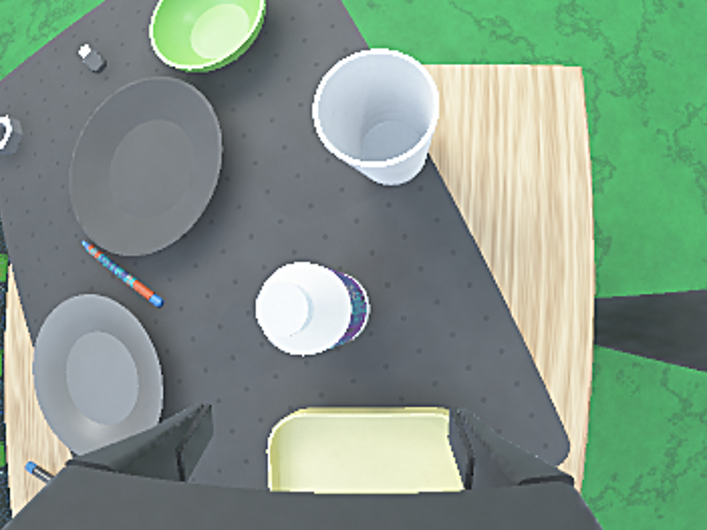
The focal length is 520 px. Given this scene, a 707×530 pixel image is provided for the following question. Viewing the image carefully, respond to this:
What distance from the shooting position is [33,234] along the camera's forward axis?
1.553 feet

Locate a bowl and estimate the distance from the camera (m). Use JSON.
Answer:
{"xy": [208, 17], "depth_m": 0.452}

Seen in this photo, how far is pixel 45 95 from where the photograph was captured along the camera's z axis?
0.49m

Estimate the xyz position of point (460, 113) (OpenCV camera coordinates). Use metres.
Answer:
(0.088, -0.123, 0.406)

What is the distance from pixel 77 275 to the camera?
45.8 cm

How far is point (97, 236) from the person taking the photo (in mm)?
433

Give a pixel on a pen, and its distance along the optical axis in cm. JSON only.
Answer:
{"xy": [123, 275], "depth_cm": 43.9}

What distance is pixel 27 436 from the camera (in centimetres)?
45.9

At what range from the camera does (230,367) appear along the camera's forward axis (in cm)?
42.3

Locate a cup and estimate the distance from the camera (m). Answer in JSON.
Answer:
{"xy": [377, 113], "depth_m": 0.397}

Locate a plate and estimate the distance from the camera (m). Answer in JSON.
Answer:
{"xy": [95, 373], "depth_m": 0.442}

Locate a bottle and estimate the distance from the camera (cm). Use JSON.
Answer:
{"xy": [321, 309], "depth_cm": 29.9}

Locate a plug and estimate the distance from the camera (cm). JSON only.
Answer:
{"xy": [93, 59], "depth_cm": 46.5}

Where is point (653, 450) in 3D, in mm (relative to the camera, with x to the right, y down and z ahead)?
(645, 414, 948)

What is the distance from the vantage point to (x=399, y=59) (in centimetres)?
31.7

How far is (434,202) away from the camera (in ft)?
1.32
